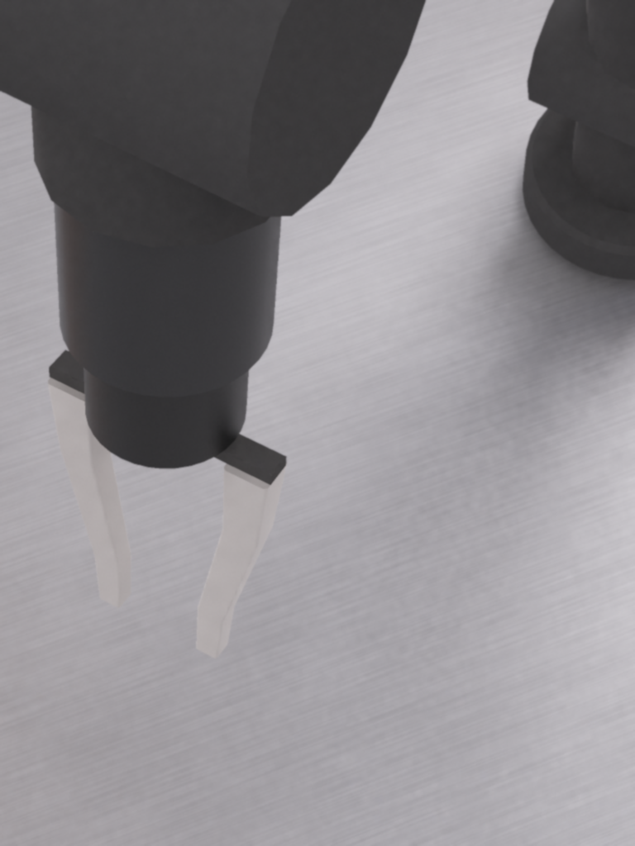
The spot at pixel (270, 802) appears at a camera distance of one thousand sixty-eight millimetres.
In the real scene, the spot at pixel (578, 168) and the spot at pixel (270, 802) are separated by four hundred thirty-one millimetres, point to point.
Seen from the camera, the spot at pixel (605, 346) lies at a depth of one thousand one hundred ninety-seven millimetres.
The distance between the lens and the spot at pixel (590, 211) is one thousand two hundred one millimetres.
The camera sees the spot at pixel (429, 432) at a depth of one thousand one hundred seventy-two millimetres.
The z-distance from the camera to the spot at pixel (477, 364) is one thousand one hundred ninety-three millimetres.
